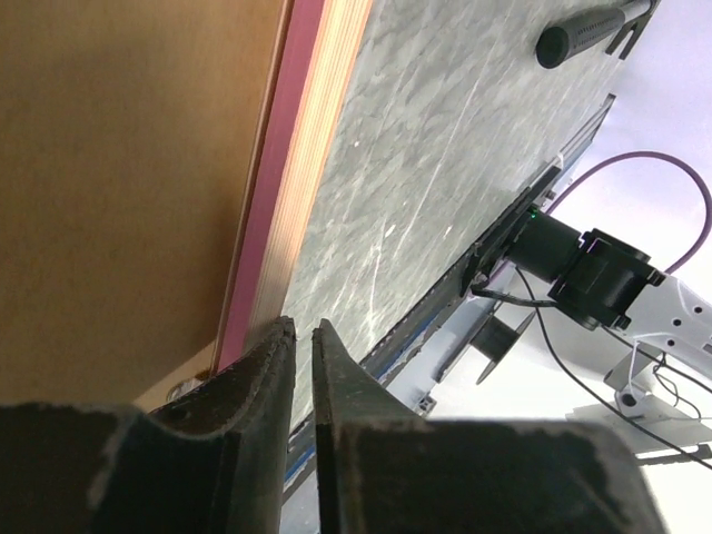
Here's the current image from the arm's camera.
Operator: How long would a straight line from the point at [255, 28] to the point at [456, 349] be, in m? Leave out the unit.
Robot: 0.832
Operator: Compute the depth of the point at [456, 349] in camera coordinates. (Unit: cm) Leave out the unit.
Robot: 87.0
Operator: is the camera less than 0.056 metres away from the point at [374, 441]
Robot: Yes.
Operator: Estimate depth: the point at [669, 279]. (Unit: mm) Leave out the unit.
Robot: 442
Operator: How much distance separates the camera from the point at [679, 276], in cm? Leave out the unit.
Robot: 76.2
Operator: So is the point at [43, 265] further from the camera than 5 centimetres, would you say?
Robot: Yes.
